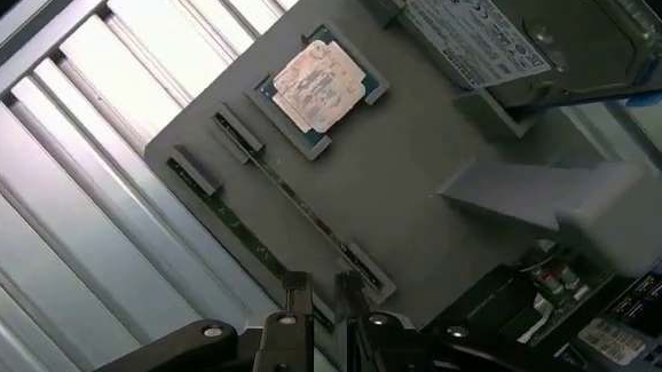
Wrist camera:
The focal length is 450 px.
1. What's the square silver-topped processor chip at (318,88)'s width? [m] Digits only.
0.049
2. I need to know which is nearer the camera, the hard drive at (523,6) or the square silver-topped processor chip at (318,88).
hard drive
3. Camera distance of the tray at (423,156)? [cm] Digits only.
27.2
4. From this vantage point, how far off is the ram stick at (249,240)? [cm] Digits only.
27.2
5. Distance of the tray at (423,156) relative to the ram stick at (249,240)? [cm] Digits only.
11.7
